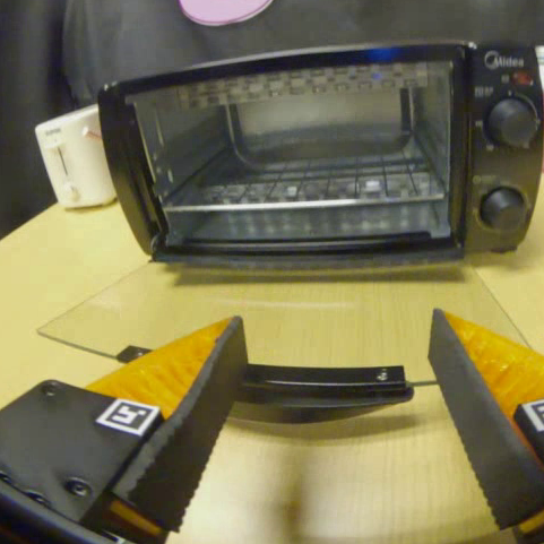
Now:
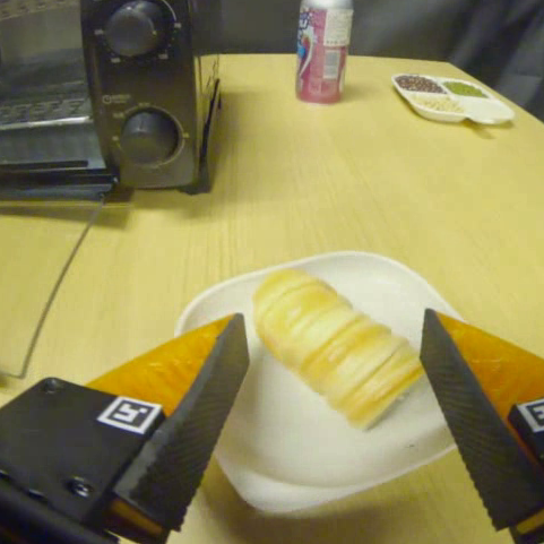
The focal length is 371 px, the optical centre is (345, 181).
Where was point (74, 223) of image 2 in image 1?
[414, 284]
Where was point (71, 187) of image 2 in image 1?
[412, 253]
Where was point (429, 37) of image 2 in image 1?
out of view
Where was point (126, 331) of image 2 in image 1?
hidden
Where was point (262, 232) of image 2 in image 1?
out of view
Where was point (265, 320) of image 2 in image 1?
out of view
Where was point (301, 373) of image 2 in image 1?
out of view
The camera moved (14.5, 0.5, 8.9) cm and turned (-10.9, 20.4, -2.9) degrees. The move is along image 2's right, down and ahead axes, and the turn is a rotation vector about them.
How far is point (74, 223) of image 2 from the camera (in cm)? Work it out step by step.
In image 1: (414, 284)
Lens distortion: too large to triangulate
Estimated depth ~ 21.9 cm
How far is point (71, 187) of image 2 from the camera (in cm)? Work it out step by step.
In image 1: (412, 253)
Lens distortion: too large to triangulate
Estimated depth ~ 21.3 cm
